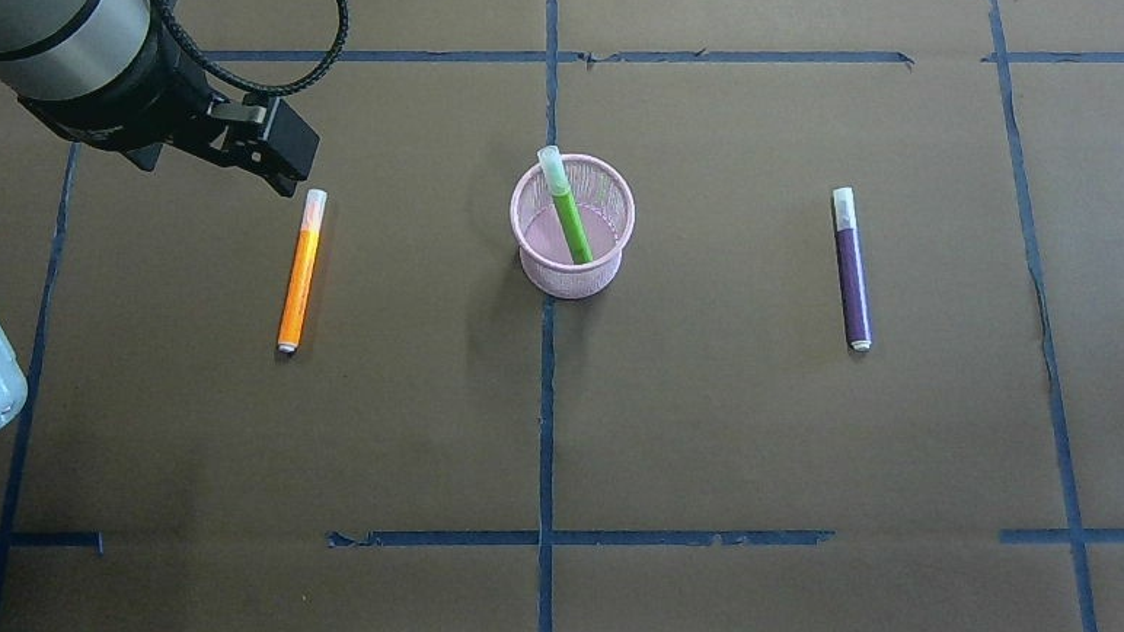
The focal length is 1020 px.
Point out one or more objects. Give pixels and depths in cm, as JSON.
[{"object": "green highlighter pen", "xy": [551, 162], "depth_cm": 75.4}, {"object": "purple highlighter pen", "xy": [853, 278], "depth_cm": 81.7}, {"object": "orange highlighter pen", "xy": [313, 210], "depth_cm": 84.1}]
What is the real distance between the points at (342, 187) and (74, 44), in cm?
44.0
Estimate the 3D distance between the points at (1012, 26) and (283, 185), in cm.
65.6
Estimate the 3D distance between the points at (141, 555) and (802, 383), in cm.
51.3
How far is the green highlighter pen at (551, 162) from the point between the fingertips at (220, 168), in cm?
23.8
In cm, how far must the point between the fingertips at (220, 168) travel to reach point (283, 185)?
5.3
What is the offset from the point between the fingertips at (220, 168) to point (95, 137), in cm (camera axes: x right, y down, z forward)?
-1.3, -1.3, -13.7
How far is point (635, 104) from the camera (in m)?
0.885
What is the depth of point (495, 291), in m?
0.821
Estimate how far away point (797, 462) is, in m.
0.780
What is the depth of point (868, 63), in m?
0.897
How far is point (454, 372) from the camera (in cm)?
79.9
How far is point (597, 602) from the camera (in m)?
0.738
